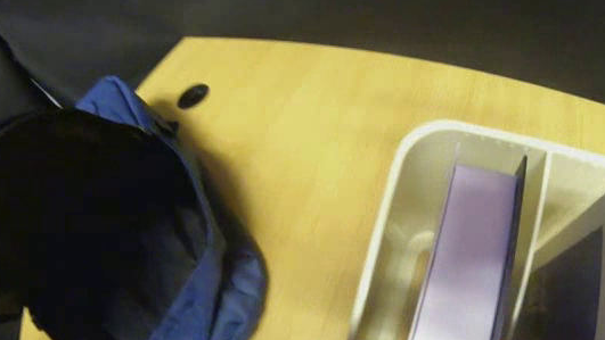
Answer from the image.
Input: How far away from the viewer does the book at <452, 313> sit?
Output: The book at <452, 313> has a depth from the camera of 12.7 centimeters.
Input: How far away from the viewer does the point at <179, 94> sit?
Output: The point at <179, 94> has a depth from the camera of 58.4 centimeters.
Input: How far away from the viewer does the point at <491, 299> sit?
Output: The point at <491, 299> has a depth from the camera of 12.5 centimeters.
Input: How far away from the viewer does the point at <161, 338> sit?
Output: The point at <161, 338> has a depth from the camera of 30.2 centimeters.
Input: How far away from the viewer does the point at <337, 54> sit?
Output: The point at <337, 54> has a depth from the camera of 52.9 centimeters.
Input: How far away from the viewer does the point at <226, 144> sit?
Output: The point at <226, 144> has a depth from the camera of 49.9 centimeters.
